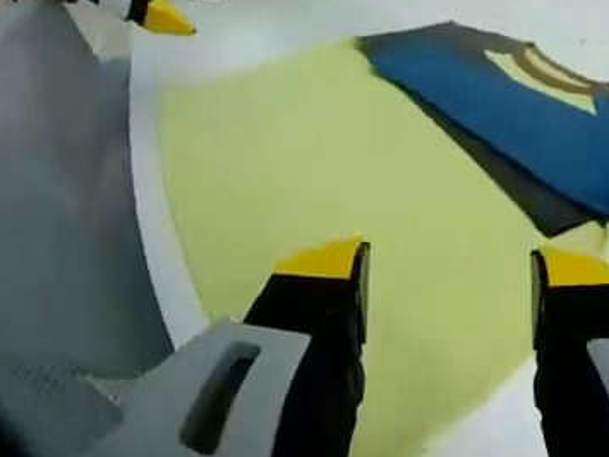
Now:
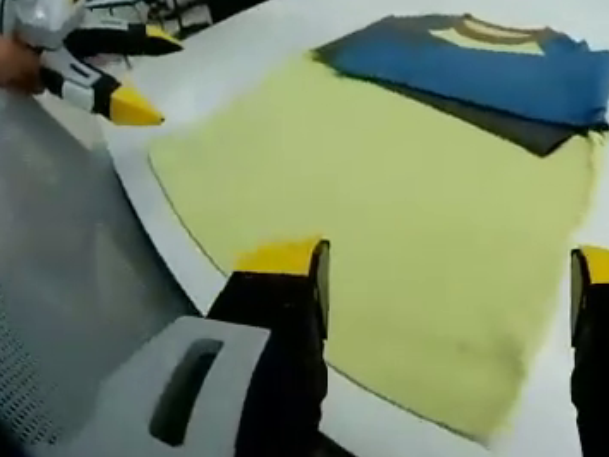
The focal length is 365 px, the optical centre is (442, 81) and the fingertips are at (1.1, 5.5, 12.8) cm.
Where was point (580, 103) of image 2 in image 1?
out of view
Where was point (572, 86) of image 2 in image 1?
out of view
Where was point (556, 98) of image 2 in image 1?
[587, 172]
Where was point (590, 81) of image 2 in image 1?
out of view
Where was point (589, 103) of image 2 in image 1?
out of view
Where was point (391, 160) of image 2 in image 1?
[385, 186]
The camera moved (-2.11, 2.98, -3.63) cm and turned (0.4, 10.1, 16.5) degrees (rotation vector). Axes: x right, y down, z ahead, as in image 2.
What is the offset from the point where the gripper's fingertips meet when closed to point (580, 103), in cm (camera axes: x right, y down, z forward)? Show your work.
Match in image 1: out of view, so can't triangulate
Depth ≈ 31.4 cm
Right of the camera ≈ 12.6 cm
Down from the camera ≈ 2.1 cm
Offset = (right, down, depth) - fingertips = (12.6, 2.1, 31.4) - (1.1, 5.5, 12.8) = (11.5, -3.4, 18.6) cm
Between the fingers? no
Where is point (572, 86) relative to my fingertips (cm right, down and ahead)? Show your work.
Match in image 1: out of view, so can't triangulate
Depth ≈ 34.4 cm
Right of the camera ≈ 12.8 cm
Down from the camera ≈ 0.6 cm
Offset = (right, down, depth) - fingertips = (12.8, 0.6, 34.4) - (1.1, 5.5, 12.8) = (11.7, -4.9, 21.6) cm
Between the fingers? no
